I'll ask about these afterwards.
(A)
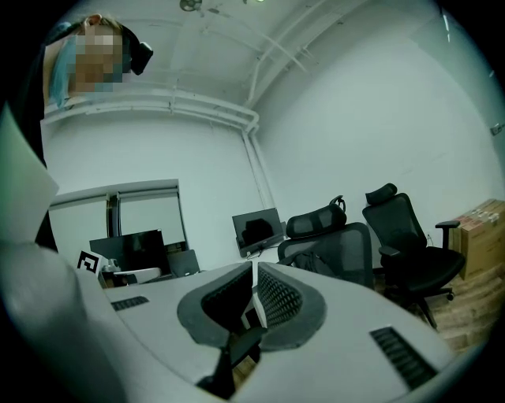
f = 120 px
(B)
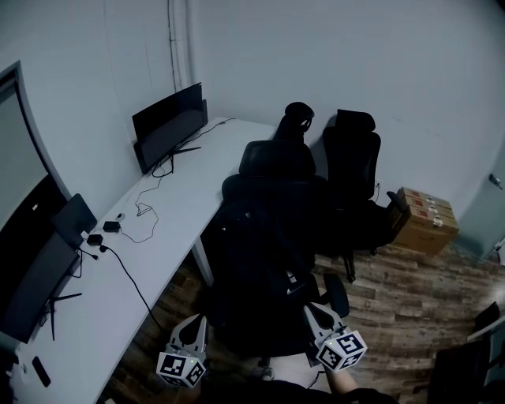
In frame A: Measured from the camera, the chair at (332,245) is 55 centimeters away.
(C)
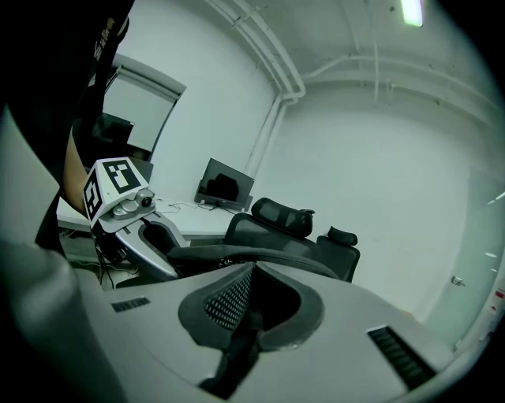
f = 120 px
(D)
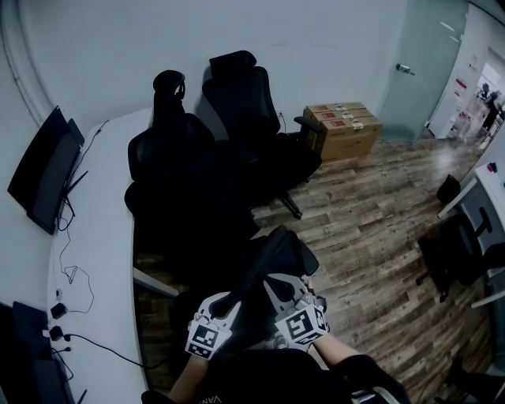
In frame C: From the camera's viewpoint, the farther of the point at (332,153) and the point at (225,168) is the point at (332,153).
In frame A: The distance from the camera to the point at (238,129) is 213 centimeters.
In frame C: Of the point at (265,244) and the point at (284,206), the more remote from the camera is the point at (284,206).
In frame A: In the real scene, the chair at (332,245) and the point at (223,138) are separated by 205 centimeters, point to point.
